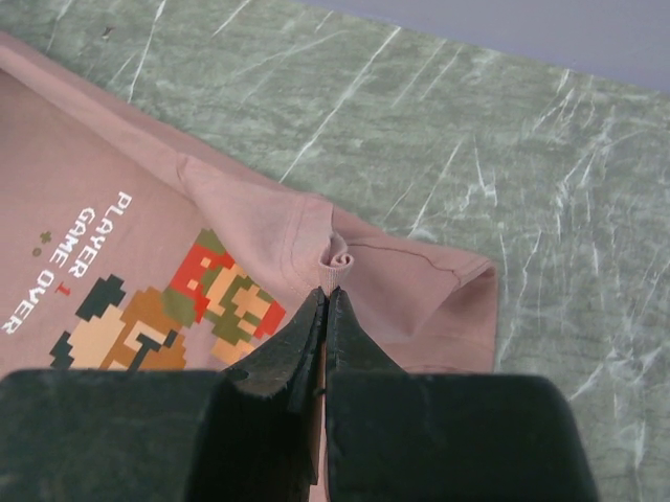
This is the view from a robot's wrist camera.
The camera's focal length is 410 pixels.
Input: Tell me which of the point at x=128, y=81 and the point at x=379, y=240 is more distant from the lens.
(A) the point at x=128, y=81 (B) the point at x=379, y=240
Output: A
Input: If I'm looking through this camera, how far away is the point at x=499, y=71?
(A) 23 in (B) 15 in
Output: B
Input: How far is the point at x=379, y=213 from me, looking through this camera?
(A) 30 in (B) 20 in (C) 9 in (D) 14 in
Output: D
Input: Find the real distance, not the image one, between the point at x=128, y=81 and the point at x=379, y=213.
(A) 6 in (B) 11 in
Output: B
Input: Could you estimate how far the point at x=459, y=145 is from the camera?
(A) 14 in (B) 28 in (C) 57 in
Output: A
